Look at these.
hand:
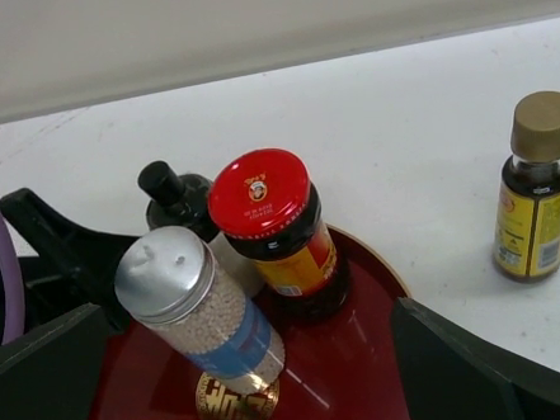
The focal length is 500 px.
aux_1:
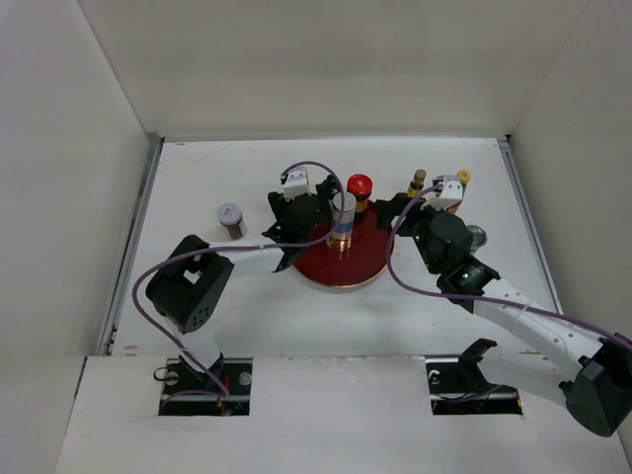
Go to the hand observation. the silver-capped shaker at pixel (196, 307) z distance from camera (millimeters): 276
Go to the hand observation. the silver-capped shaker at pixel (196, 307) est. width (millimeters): 53
